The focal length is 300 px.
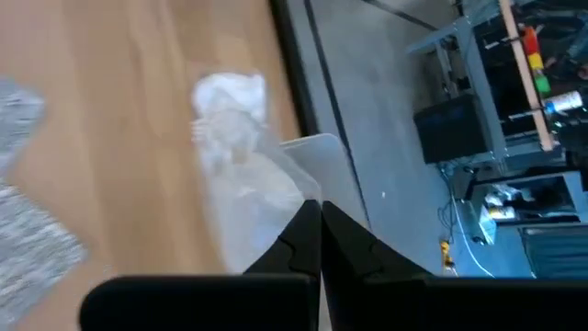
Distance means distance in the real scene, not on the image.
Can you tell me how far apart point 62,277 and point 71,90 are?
0.142m

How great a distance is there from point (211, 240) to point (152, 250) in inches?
2.17

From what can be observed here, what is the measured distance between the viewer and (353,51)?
7.339 ft

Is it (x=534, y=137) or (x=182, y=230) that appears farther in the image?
(x=534, y=137)

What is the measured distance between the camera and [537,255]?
322.8 cm

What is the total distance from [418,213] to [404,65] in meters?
1.387

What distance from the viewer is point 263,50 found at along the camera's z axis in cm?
39.0

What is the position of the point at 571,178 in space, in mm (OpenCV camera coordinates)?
(2371, 123, 2520)

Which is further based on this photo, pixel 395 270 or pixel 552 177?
pixel 552 177

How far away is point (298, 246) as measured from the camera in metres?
0.070

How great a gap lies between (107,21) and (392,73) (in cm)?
264.8

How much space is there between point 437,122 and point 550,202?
1.389 metres

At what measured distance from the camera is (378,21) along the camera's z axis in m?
2.623

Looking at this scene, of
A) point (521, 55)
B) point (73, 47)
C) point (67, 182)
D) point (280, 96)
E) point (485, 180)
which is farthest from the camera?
point (485, 180)

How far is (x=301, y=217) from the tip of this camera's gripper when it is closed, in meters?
0.022

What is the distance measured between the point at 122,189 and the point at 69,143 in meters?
0.051

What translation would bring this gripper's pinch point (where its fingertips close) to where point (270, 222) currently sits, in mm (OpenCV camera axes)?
(-33, 41, 199)

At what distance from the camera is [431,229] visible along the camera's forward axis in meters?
2.496

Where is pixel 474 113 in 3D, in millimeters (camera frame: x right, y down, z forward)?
(1456, -407, 2372)

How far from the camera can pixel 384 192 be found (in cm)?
212.0

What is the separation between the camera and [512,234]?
3.421 m

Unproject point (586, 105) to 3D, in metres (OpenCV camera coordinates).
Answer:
(2.207, -0.443, 2.226)

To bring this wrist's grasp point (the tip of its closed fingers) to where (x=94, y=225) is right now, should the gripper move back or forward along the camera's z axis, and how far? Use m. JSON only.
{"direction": "forward", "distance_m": 0.119}

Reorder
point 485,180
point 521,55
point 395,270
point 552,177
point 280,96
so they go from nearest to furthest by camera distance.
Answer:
point 395,270 → point 280,96 → point 521,55 → point 552,177 → point 485,180

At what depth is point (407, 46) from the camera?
2.941 m

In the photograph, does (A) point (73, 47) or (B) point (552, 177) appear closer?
(A) point (73, 47)

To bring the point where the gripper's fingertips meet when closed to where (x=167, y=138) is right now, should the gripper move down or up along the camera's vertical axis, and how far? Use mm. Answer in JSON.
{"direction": "up", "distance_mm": 43}
